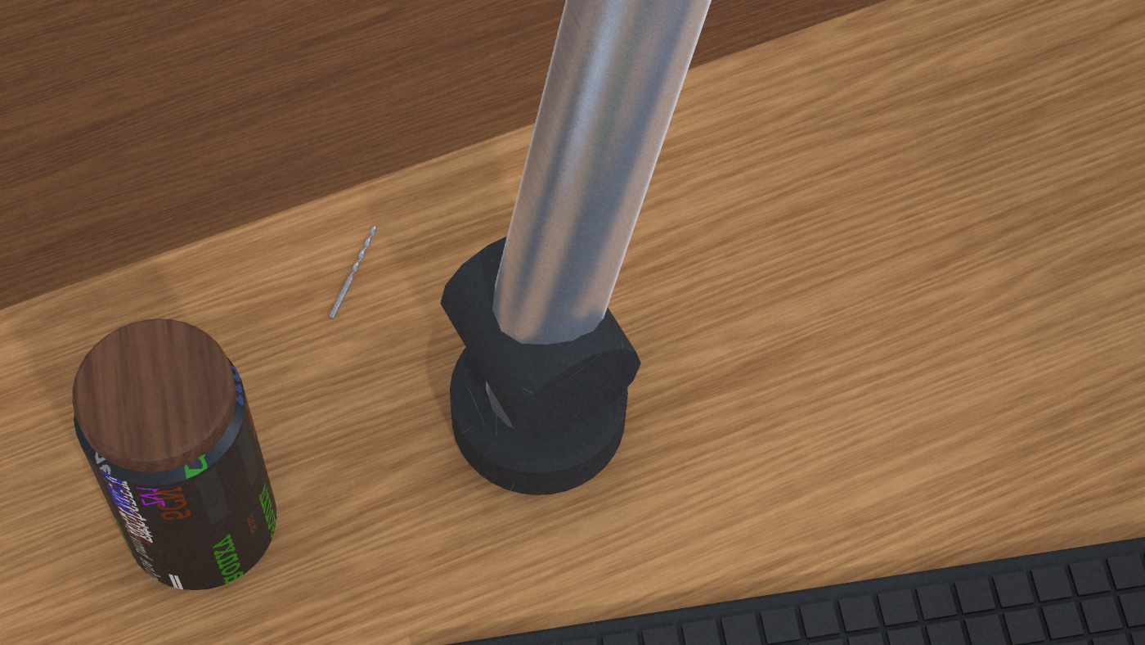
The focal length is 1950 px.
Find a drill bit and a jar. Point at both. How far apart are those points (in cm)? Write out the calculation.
Drill bit: pixel (351, 276), depth ≈ 102.0 cm
Jar: pixel (175, 453), depth ≈ 81.1 cm
Gap in the image plane ≈ 9.3 cm
Depth gap = 102.0 - 81.1 = 20.9 cm
Distance = √(gap in the image plane² + depth gap²) = √(9.3² + 20.9²) = 22.9 cm
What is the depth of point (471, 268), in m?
0.89
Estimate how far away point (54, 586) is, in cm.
93.8
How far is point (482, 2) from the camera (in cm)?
226.7
